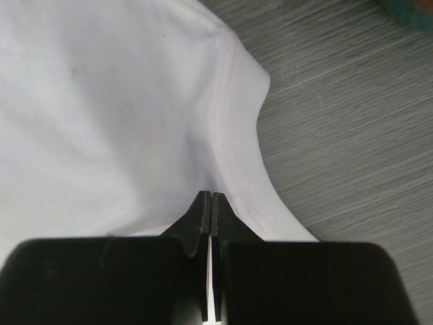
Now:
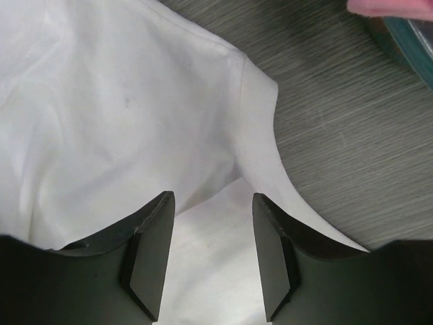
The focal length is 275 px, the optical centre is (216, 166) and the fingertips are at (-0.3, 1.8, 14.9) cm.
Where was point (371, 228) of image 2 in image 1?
[342, 198]
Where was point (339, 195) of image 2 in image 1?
[312, 164]
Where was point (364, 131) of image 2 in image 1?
[343, 93]
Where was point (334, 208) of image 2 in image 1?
[306, 178]
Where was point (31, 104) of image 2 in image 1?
out of view
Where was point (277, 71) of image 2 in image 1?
[250, 13]
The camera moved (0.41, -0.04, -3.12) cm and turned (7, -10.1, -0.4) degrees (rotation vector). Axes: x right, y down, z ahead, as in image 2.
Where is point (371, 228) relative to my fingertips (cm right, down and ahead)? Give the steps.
In image 1: (342, 198)
Lens distortion: small
Without the rotation = (342, 198) rotated by (-7, 10.1, 0.4) degrees = (410, 239)
Shift in x = 410 - 371 = 39 px
Pixels from centre = 410 - 216 = 194 px
Depth = (focal length * move right - pixels from centre * move ahead) / shift = (275 * 0.41 - 194 * (-3.12)) / 39 = (112.75 - (-605.28)) / 39 = 718.03 / 39 = 18.4 cm
Right of the camera = (x - centre x) * depth / focal length = (371 - 216) * 18.4 / 275 = 10.4 cm
Down from the camera = (y - centre y) * depth / focal length = (228 - 166) * 18.4 / 275 = 4.1 cm
From the fingertips = (right, down, depth) - fingertips = (10.4, 4.1, 18.4) - (-0.3, 1.8, 14.9) = (10.7, 2.3, 3.5) cm
Between the fingers? no
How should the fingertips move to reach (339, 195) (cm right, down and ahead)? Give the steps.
In image 1: (312, 164)
Lens distortion: small
Without the rotation = (312, 164) rotated by (-7, 10.1, 0.4) degrees = (371, 200)
Shift in x = 371 - 339 = 32 px
Pixels from centre = 371 - 216 = 155 px
Depth = (focal length * move right - pixels from centre * move ahead) / shift = (275 * 0.41 - 155 * (-3.12)) / 32 = (112.75 - (-483.6)) / 32 = 596.35 / 32 = 18.6 cm
Right of the camera = (x - centre x) * depth / focal length = (339 - 216) * 18.6 / 275 = 8.3 cm
Down from the camera = (y - centre y) * depth / focal length = (195 - 166) * 18.6 / 275 = 2.0 cm
From the fingertips = (right, down, depth) - fingertips = (8.3, 2.0, 18.6) - (-0.3, 1.8, 14.9) = (8.6, 0.2, 3.7) cm
Between the fingers? no
